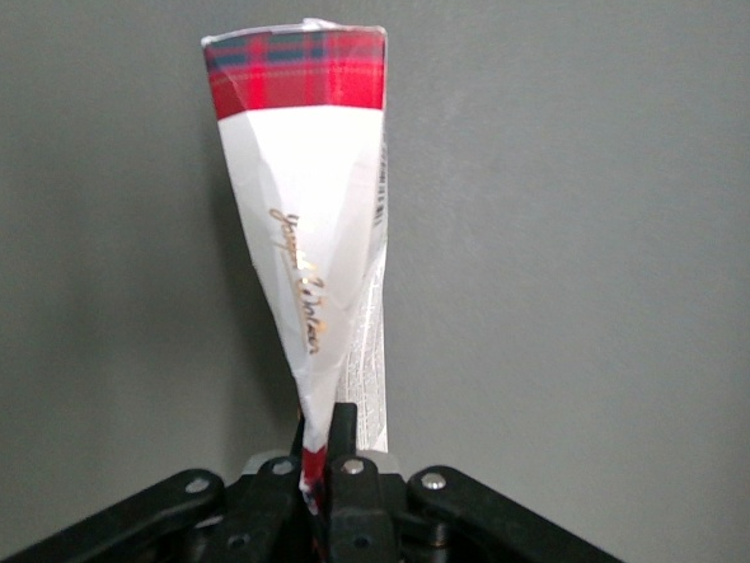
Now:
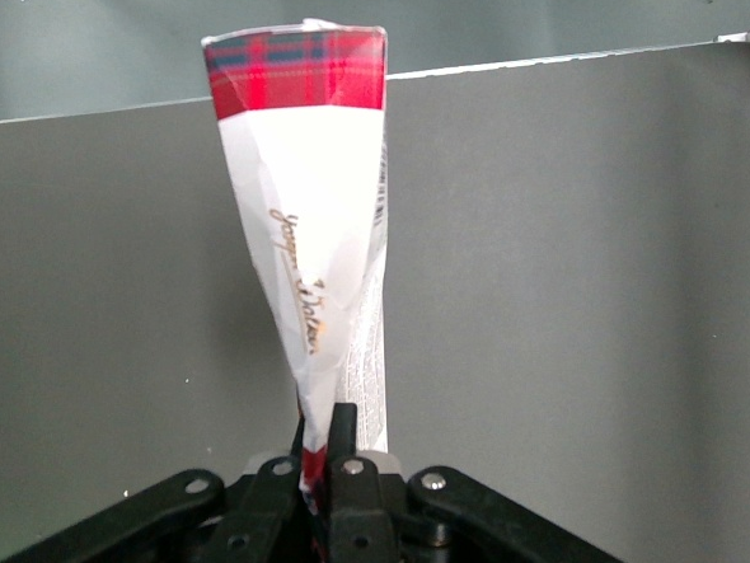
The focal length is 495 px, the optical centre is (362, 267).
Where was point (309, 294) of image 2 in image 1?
moved
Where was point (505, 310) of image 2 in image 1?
[537, 362]
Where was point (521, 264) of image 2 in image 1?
[580, 274]
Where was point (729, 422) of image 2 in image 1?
out of view
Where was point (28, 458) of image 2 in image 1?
out of view
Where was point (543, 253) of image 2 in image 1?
[624, 253]
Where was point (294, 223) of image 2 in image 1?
moved
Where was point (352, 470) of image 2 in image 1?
on the gripper
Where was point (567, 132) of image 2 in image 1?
out of view
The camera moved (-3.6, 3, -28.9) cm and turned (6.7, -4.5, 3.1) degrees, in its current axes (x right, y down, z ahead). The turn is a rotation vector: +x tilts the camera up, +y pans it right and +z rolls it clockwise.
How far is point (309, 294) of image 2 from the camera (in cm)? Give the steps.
Same point in image 1: it moved, so can't triangulate
Depth by eye ≈ 12.3 cm
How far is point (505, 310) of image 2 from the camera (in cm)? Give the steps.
Same point in image 1: (537, 362)
Lens distortion: small
With the camera's turn undone = (537, 362) rotated by (-6.7, 4.5, -3.1) degrees = (595, 416)
Shift in y = 416 - 310 = 106 px
Pixels from centre = 416 - 267 = 149 px
Depth = (focal length * move down - pixels from centre * move ahead) / shift = (495 * 3 - 149 * (-28.9)) / 106 = (1485 - (-4306.1)) / 106 = 5791.1 / 106 = 54.6 cm
